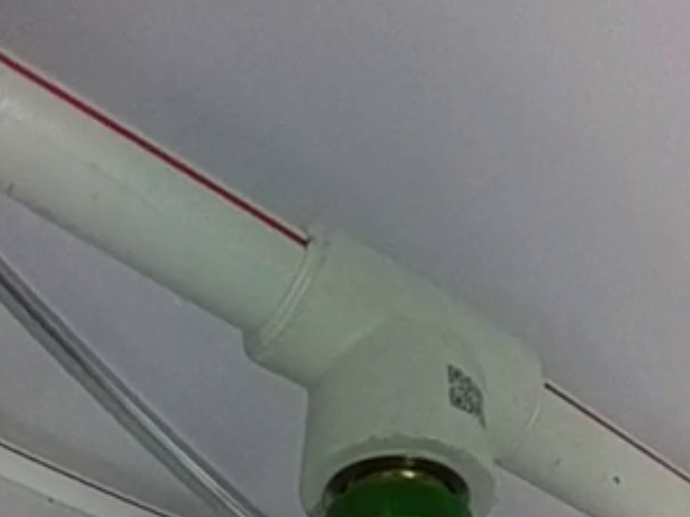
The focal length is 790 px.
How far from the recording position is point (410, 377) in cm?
14.9

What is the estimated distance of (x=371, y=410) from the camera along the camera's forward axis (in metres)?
0.144

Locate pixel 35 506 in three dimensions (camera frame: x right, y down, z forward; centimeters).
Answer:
(-21.4, 16.6, 49.8)

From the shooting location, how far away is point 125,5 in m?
0.535

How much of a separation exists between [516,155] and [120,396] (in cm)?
36.8

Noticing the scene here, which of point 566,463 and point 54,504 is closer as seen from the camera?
point 566,463

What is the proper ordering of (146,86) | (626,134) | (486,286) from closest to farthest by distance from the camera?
(626,134) → (486,286) → (146,86)

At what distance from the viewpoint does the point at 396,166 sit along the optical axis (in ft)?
1.650

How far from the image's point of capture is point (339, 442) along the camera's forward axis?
0.142 meters

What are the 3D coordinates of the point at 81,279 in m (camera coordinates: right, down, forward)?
(-0.212, 0.014, 0.617)

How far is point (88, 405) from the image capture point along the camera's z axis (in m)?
0.594

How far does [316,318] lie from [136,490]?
0.465 meters

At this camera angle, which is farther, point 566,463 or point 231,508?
point 231,508

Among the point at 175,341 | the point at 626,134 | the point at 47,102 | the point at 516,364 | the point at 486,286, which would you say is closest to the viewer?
the point at 47,102

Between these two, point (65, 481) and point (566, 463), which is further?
point (65, 481)

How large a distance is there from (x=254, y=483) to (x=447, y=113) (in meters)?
0.337

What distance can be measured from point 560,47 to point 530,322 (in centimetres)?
17.7

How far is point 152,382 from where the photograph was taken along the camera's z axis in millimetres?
626

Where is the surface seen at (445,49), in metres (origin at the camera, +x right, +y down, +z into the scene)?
(0.060, -0.127, 0.468)

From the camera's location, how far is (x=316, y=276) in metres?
0.156

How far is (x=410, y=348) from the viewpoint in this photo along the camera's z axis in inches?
6.07

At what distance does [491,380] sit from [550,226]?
13.02 inches

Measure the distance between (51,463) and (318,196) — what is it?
259mm
